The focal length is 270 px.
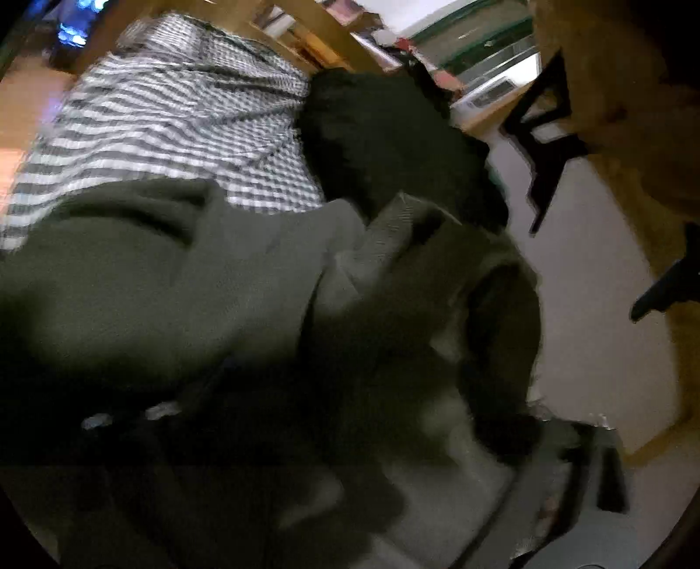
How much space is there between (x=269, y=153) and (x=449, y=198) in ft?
0.80

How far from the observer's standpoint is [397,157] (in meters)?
0.33

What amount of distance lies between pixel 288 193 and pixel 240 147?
0.07 metres

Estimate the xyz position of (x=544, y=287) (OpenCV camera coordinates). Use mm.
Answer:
(833, 19, 935)

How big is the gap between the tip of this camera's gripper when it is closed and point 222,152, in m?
0.22

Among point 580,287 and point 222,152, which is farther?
point 580,287

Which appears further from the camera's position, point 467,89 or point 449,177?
point 467,89

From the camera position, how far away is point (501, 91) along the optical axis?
0.98 meters

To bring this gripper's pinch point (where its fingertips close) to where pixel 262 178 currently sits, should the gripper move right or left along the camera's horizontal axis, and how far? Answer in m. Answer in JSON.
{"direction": "left", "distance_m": 0.090}

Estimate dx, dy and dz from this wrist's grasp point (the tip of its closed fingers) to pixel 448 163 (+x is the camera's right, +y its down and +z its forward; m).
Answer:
(0.146, -0.216, 0.226)

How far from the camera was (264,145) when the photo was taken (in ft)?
0.89

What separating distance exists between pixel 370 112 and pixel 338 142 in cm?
7.1

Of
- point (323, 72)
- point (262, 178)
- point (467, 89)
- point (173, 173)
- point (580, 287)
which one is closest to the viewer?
point (173, 173)

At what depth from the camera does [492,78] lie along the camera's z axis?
42.08 inches

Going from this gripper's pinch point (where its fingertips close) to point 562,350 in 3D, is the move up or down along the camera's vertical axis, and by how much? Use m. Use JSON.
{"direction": "down", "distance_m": 0.254}

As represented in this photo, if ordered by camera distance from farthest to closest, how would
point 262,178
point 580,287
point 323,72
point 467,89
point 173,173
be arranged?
point 467,89, point 580,287, point 323,72, point 262,178, point 173,173

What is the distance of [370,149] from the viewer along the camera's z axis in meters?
0.32

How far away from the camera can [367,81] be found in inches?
13.26

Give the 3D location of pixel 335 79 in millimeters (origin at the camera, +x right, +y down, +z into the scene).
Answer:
(-24, -326, 339)

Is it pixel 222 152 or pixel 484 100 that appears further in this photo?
pixel 484 100

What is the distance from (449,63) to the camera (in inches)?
50.60

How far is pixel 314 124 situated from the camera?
14.11 inches

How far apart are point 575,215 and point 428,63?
4.450 feet

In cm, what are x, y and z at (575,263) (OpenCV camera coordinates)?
(96.2, -8.6, 84.3)

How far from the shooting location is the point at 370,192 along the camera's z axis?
1.023ft

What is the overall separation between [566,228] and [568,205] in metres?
0.11

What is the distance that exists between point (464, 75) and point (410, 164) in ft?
5.52
